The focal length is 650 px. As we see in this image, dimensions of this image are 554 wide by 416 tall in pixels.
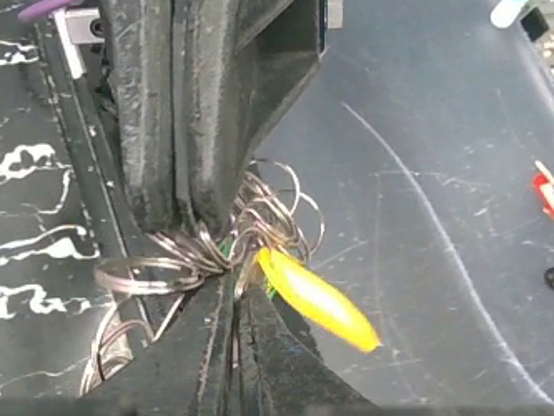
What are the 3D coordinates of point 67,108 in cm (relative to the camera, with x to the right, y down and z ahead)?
(-16.8, -7.9, 51.3)

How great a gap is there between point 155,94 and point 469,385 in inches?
19.19

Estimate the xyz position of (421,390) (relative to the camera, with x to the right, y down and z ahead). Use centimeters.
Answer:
(11.4, 14.4, 52.3)

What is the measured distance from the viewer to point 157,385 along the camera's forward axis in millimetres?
83

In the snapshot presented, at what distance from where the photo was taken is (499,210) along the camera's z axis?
0.629 meters

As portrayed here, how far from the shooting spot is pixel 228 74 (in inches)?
4.76

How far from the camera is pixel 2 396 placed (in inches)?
16.28

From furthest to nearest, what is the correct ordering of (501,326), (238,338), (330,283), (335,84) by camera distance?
(335,84), (501,326), (330,283), (238,338)

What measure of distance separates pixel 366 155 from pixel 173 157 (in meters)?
0.491

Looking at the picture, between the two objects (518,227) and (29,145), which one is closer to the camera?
(29,145)

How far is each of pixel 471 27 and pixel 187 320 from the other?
2.251 ft

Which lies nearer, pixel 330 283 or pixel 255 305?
pixel 255 305

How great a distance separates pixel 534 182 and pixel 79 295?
0.452 metres

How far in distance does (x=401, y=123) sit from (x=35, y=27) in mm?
342

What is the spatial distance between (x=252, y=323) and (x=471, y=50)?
2.159ft

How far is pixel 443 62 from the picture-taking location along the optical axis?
685mm

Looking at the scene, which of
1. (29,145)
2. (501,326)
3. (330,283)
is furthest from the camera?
(501,326)

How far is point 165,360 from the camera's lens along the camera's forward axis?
93mm

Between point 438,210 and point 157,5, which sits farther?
point 438,210

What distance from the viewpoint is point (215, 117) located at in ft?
0.382

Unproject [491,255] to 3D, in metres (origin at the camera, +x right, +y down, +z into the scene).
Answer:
(0.194, 0.043, 0.604)

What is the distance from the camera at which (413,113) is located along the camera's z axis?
0.641 meters

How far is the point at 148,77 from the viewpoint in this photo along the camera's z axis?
0.120 meters
